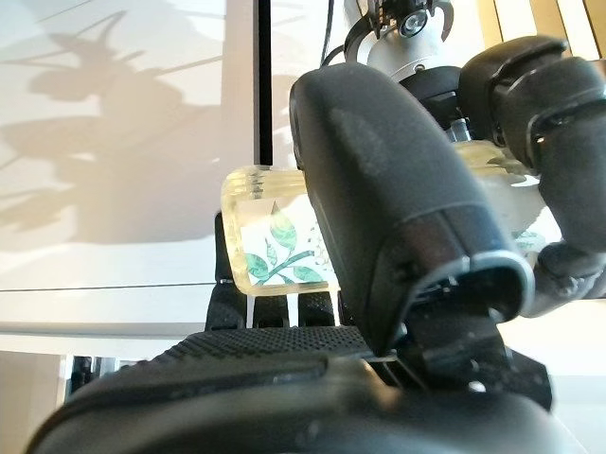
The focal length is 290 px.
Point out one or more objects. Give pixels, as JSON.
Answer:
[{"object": "bottle", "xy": [272, 237]}]

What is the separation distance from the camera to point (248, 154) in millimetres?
301

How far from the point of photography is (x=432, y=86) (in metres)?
0.17
